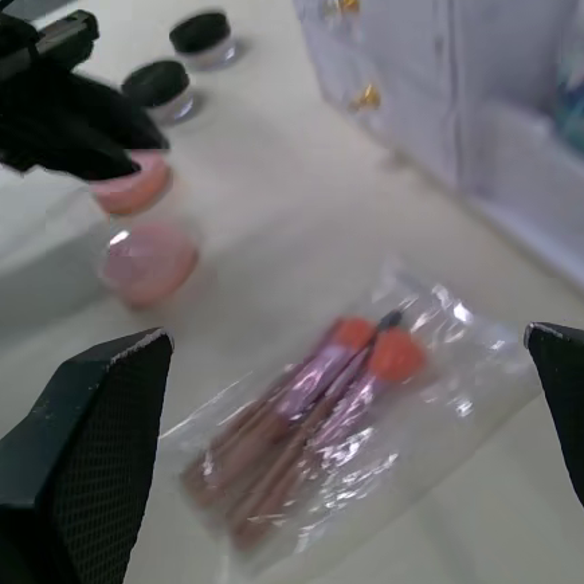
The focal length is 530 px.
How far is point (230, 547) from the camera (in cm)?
19.1
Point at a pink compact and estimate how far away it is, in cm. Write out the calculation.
Position in the image: (149, 259)
Edge pixels: (117, 292), (180, 228)
Size in pixels = √((180 − 117)² + (292 − 228)²) = 90 px
True size ≈ 4.9 cm
Distance from the camera = focal length × true size ÷ size in pixels = 530 × 4.9 ÷ 90 = 28.9 cm
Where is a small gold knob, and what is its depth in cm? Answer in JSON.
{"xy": [371, 98], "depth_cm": 28.4}
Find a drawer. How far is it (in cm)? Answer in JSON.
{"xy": [412, 118], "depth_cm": 26.1}
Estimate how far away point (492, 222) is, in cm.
24.9
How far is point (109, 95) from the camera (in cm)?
23.7
